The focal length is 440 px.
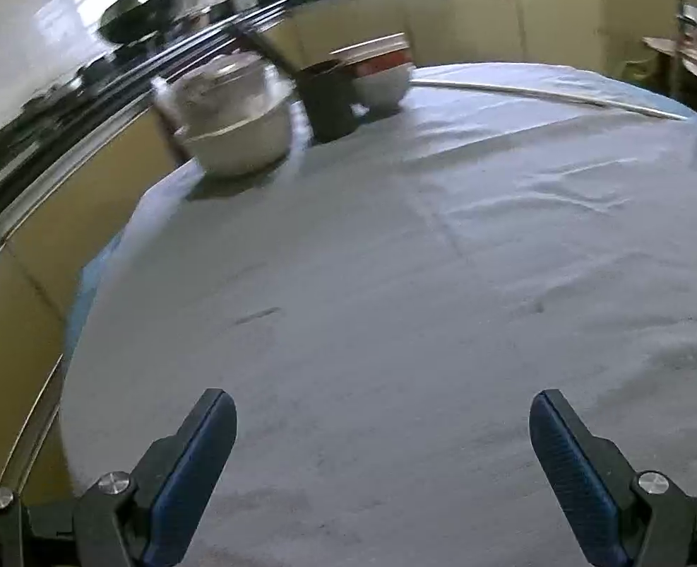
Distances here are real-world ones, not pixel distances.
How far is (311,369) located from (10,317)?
471 millimetres

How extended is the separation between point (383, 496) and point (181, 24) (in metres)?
1.421

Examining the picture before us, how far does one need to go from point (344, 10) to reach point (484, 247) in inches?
57.35

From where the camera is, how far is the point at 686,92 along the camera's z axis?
943mm

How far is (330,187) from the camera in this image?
0.495m

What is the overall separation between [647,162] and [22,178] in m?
0.812

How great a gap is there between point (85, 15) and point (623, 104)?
162.1cm

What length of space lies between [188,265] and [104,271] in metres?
0.143

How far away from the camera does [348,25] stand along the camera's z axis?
1.438 m

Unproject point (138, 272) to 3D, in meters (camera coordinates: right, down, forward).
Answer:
(-0.250, -0.012, 0.472)

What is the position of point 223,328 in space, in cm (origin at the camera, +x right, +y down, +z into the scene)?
(-10.9, 3.9, 36.5)

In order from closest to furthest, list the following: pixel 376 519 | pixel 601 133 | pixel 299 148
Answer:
pixel 376 519, pixel 601 133, pixel 299 148

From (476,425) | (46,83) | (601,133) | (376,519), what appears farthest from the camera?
(46,83)

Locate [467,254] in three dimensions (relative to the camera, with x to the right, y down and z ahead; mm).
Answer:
(100, -24, 353)

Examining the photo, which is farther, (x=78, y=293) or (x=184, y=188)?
(x=184, y=188)

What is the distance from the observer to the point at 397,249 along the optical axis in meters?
0.381

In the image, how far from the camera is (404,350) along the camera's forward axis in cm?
29.9

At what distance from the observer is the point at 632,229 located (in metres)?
0.319

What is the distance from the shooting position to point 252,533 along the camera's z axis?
0.224 metres

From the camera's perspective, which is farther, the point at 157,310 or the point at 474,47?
the point at 474,47

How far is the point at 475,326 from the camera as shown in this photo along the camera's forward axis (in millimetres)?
298

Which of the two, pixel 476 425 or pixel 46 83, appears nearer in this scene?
pixel 476 425

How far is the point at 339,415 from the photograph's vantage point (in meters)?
0.273
